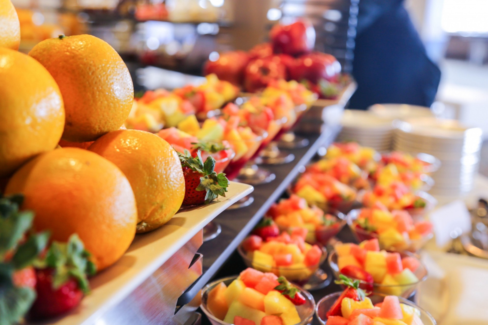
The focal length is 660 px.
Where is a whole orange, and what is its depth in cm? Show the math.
Pixel: (79, 200)
Endpoints: (27, 163), (133, 238)
Size in the image = √((133 − 27)² + (238 − 163)²) = 130 px
Real size ≈ 7.9 cm
Depth = focal length × real size / size in the image = 660 × 7.9 / 130 = 40.1 cm
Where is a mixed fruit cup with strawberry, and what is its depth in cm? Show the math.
Pixel: (378, 267)
Endpoints: (330, 255), (423, 280)
Size in the image = √((423 − 330)² + (280 − 255)²) = 96 px
Real size ≈ 9.6 cm
Depth = focal length × real size / size in the image = 660 × 9.6 / 96 = 66.0 cm
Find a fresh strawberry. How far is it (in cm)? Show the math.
Pixel: (61, 278)
Endpoints: (42, 319), (79, 238)
Size in the image = √((79 − 42)² + (319 − 238)²) = 89 px
Real size ≈ 5.1 cm
Depth = focal length × real size / size in the image = 660 × 5.1 / 89 = 37.8 cm
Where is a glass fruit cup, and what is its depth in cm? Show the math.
Pixel: (385, 288)
Endpoints: (331, 268), (424, 280)
Size in the image = √((424 − 331)² + (280 − 268)²) = 94 px
Real size ≈ 9.2 cm
Depth = focal length × real size / size in the image = 660 × 9.2 / 94 = 64.6 cm
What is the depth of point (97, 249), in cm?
40.1
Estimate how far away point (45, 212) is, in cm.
39.3
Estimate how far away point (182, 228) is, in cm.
44.6
